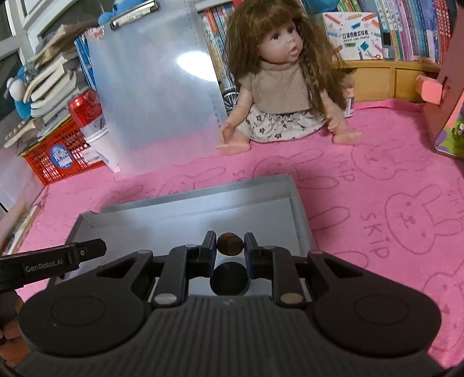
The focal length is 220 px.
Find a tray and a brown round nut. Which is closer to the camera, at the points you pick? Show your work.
Tray: at (186, 200), depth ≈ 24.3 cm
Brown round nut: at (230, 244), depth ≈ 13.5 cm
Depths: 13.5 < 24.3
Closer to the camera: brown round nut
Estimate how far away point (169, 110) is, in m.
0.351
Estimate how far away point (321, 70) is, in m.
0.264
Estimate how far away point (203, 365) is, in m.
0.033
